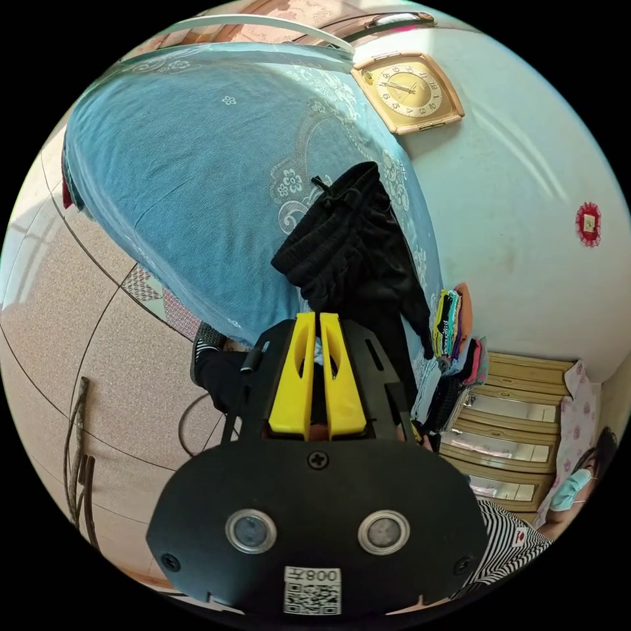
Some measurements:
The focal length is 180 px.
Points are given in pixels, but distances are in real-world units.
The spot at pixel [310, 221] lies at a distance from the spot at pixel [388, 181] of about 46.5 cm.
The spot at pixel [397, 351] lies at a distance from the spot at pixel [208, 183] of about 63.1 cm.
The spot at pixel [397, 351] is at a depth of 57.5 cm.
